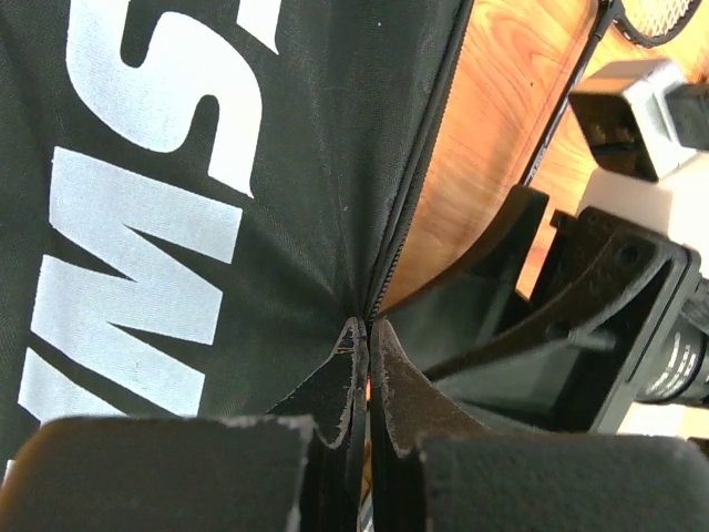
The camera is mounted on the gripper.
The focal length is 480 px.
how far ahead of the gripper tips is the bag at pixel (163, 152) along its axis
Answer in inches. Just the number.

2.3

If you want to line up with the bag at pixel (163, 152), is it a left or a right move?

left

